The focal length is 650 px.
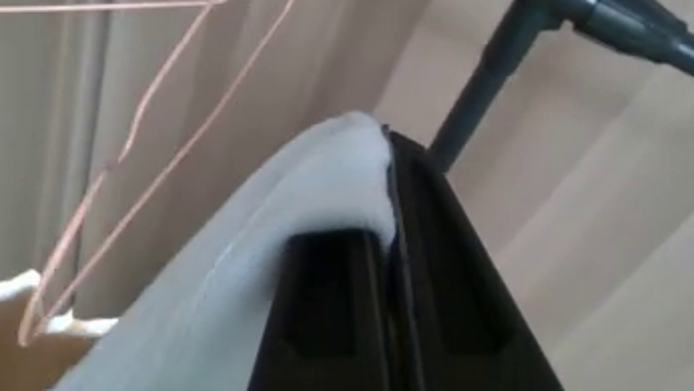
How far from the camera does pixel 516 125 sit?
32.89 inches

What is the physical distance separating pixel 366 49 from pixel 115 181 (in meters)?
0.52

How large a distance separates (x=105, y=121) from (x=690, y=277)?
881mm

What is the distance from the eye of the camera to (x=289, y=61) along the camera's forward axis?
884 millimetres

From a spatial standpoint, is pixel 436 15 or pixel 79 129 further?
pixel 79 129

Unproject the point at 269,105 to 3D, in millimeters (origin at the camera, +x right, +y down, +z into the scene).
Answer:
(-112, -131, 937)

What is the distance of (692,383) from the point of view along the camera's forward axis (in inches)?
40.78

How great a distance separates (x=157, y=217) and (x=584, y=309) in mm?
731

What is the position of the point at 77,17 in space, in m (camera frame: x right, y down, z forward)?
(-0.379, -0.251, 0.890)

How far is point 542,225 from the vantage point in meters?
0.92

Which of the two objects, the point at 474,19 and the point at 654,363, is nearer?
the point at 474,19

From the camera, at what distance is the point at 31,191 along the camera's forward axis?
3.855ft

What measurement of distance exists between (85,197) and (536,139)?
753 millimetres

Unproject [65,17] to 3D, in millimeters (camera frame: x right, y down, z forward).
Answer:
(-402, -255, 904)

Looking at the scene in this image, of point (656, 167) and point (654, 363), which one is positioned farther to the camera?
point (654, 363)

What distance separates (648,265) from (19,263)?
1.19 meters

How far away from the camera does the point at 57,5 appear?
0.92 meters

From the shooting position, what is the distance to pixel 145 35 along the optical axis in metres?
0.90

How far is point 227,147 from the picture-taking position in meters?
0.99

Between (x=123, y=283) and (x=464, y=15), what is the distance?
88.9 cm

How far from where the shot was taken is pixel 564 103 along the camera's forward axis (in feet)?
2.62
